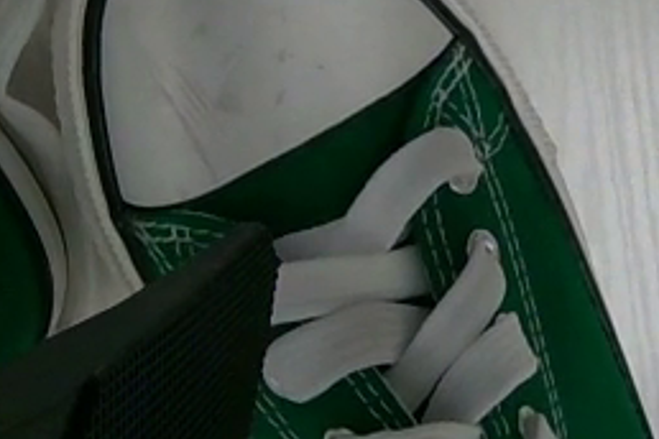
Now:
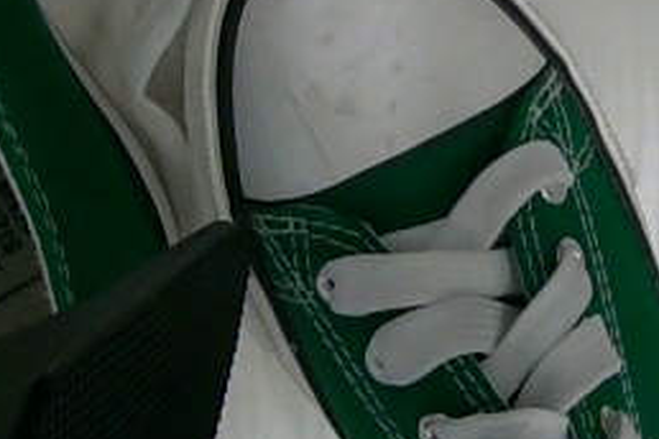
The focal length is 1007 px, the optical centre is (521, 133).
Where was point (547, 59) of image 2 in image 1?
[454, 35]
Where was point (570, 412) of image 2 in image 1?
[483, 421]
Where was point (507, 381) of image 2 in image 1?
[413, 393]
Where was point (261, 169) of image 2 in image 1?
[137, 174]
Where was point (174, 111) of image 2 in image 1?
[45, 108]
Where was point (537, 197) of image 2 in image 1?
[444, 189]
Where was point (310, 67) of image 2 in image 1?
[184, 60]
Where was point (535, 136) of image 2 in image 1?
[440, 122]
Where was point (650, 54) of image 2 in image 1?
[571, 17]
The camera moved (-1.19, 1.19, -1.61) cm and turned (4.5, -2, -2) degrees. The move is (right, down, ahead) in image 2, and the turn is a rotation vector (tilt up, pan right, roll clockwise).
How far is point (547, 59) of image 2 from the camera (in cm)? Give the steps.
Match in image 1: (454, 35)
Lens distortion: small
Without the rotation = (454, 35) rotated by (-4.5, 2, 2) degrees = (492, 113)
Disparity in x = 492 - 547 = -55 px
Pixels from centre = 492 - 521 = -29 px
Depth = (focal length * move right - pixels from centre * move ahead) / disparity = (1007 * (-1.19) - (-29) * (-1.61)) / (-55) = (-1198.33 - 46.69) / (-55) = -1245.02 / (-55) = 22.6 cm
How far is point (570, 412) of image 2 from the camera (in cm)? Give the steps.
Match in image 1: (483, 421)
Lens distortion: small
Without the rotation = (483, 421) rotated by (-4.5, 2, 2) degrees = (506, 507)
Disparity in y = 507 - 412 = 95 px
Pixels from centre = 507 - 133 = 374 px
Depth = (focal length * move down - pixels from centre * move ahead) / disparity = (1007 * 1.19 - 374 * (-1.61)) / 95 = (1198.33 - (-602.14)) / 95 = 1800.47 / 95 = 19.0 cm
